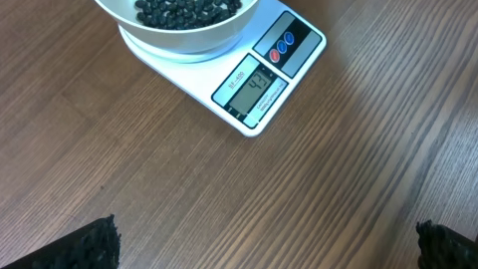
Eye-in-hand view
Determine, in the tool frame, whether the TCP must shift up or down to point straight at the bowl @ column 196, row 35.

Up

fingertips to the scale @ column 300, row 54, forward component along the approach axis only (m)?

0.289 m

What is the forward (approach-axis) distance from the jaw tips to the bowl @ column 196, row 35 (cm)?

19.8 cm

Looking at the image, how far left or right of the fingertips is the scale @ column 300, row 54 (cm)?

Right 2.8 cm

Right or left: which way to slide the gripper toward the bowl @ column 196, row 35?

Left

